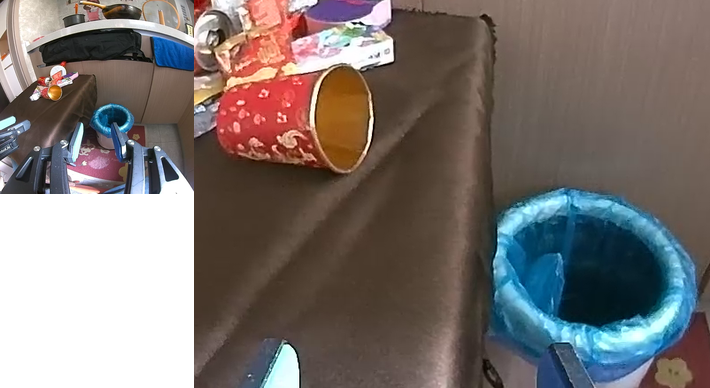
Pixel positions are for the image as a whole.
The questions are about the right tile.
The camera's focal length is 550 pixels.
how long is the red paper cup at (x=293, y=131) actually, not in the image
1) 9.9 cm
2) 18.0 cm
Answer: 1
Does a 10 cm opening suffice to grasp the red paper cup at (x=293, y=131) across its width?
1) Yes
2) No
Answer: 1
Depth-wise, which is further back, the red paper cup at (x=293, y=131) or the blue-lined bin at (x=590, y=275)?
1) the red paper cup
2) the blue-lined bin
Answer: 2
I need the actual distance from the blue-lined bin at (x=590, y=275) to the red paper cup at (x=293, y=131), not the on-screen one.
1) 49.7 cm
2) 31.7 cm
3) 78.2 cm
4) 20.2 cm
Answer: 1
